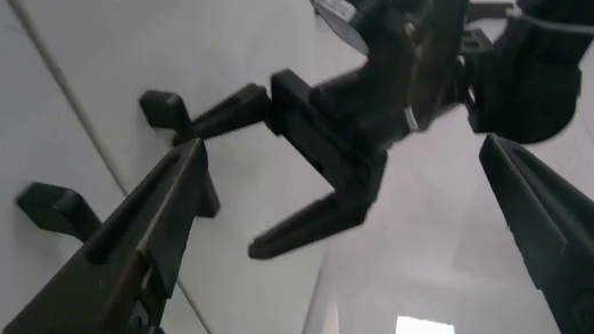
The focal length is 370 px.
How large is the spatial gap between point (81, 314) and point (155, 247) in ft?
0.069

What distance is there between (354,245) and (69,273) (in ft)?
2.694

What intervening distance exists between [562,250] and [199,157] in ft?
0.334

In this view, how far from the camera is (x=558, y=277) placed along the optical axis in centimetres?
8.2

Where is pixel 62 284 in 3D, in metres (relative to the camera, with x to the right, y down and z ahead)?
(-0.045, 0.023, 0.074)

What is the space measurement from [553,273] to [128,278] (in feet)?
0.308

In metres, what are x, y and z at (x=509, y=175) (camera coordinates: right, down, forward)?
(0.061, 0.002, 0.104)

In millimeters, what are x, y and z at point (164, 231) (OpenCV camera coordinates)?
(-32, 15, 92)

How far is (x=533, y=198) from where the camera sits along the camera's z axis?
0.301 ft

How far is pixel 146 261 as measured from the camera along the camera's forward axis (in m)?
0.082

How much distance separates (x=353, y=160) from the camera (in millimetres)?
198

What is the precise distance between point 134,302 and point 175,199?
0.097ft

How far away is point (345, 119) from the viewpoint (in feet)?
0.638

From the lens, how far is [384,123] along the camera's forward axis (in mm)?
192

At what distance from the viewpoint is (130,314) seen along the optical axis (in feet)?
0.250

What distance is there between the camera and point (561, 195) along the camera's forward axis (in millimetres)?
90

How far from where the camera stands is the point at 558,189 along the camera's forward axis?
0.300 ft
